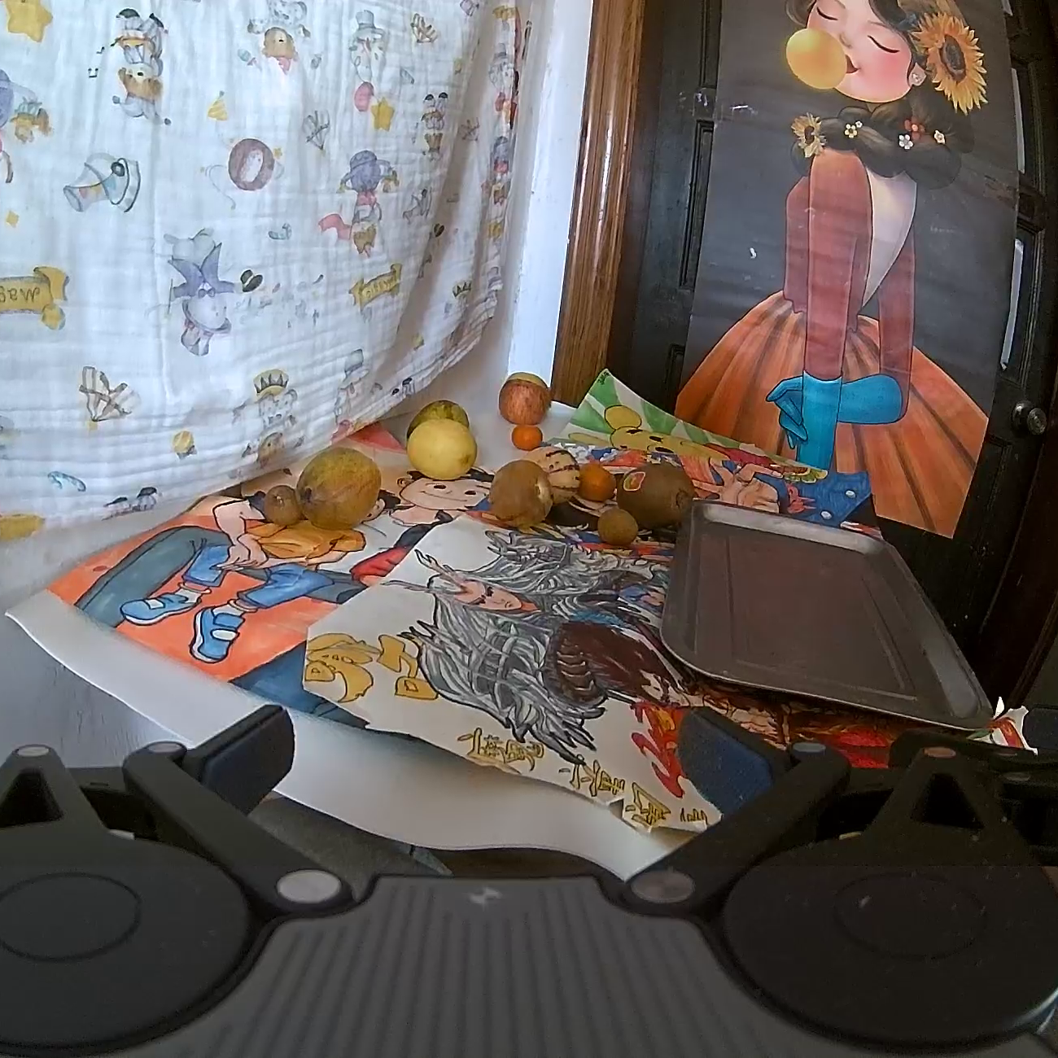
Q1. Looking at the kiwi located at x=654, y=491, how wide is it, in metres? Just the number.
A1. 0.063

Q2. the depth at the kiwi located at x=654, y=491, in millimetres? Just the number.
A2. 450

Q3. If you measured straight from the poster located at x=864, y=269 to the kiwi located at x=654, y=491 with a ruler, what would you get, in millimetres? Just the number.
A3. 759

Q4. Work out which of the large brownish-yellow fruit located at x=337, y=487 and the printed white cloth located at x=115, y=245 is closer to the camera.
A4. printed white cloth

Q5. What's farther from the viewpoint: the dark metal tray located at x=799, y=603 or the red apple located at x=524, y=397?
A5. red apple

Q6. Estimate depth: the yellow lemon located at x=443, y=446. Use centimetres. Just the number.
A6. 50.0

